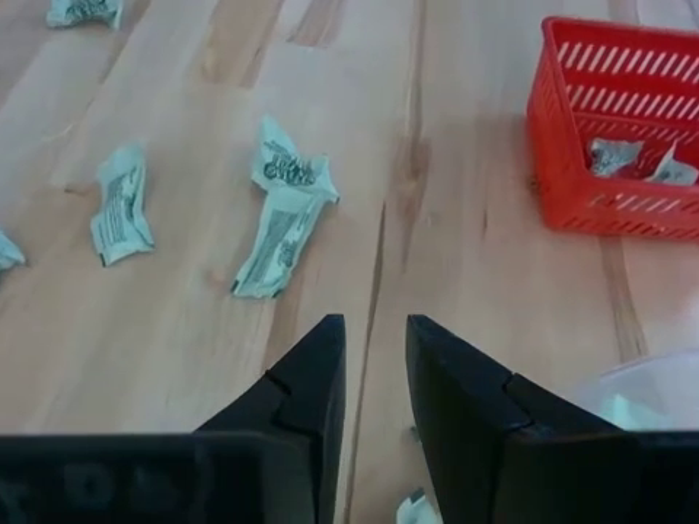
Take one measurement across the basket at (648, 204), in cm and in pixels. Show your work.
Real span ≈ 11.4 cm
Edge pixels: (661, 237), (680, 31)
Span in pixels = √((680 − 661)² + (237 − 31)²) = 207 px
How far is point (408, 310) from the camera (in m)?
0.225
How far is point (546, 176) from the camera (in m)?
0.250
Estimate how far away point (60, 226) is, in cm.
23.2
